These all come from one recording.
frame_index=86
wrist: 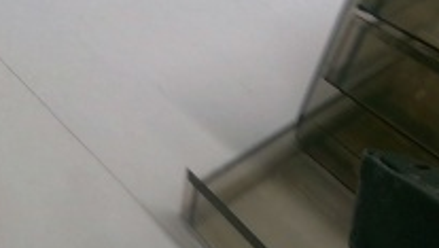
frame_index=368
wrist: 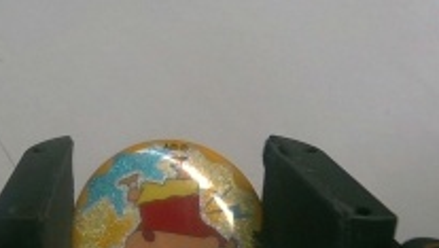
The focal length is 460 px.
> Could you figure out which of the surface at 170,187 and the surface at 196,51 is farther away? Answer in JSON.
{"result": "surface at 196,51"}
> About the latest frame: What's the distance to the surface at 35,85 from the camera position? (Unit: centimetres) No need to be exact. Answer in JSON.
{"result_cm": 23}
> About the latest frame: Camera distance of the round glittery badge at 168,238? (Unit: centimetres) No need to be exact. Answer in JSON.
{"result_cm": 8}
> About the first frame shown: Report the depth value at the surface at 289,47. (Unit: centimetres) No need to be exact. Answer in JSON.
{"result_cm": 28}
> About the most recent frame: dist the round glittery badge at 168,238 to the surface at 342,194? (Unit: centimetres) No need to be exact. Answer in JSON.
{"result_cm": 3}
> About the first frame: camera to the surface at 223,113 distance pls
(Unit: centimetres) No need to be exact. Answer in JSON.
{"result_cm": 23}
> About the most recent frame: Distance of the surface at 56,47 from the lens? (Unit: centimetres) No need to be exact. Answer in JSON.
{"result_cm": 25}
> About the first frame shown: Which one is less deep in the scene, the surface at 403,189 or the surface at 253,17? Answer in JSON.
{"result": "surface at 403,189"}
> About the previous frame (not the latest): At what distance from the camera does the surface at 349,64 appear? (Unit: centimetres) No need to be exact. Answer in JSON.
{"result_cm": 19}
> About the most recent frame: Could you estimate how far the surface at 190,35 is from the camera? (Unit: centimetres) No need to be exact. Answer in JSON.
{"result_cm": 27}
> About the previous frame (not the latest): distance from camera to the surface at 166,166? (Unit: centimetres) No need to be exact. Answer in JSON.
{"result_cm": 20}
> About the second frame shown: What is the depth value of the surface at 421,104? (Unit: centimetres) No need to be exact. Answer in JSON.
{"result_cm": 28}
